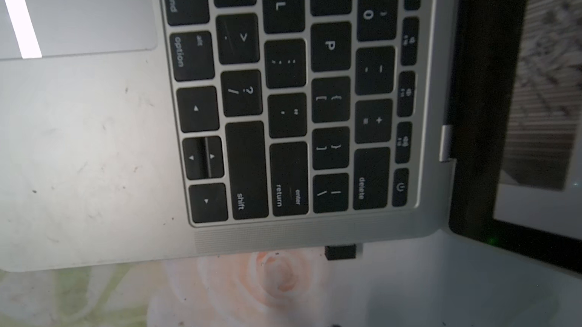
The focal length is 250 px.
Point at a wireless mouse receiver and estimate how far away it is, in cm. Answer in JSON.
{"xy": [341, 252], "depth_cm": 13.0}
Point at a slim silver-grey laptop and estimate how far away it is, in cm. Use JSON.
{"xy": [66, 155], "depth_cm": 11.0}
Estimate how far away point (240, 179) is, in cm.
11.5
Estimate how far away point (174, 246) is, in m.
0.121
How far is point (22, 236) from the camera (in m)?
0.119
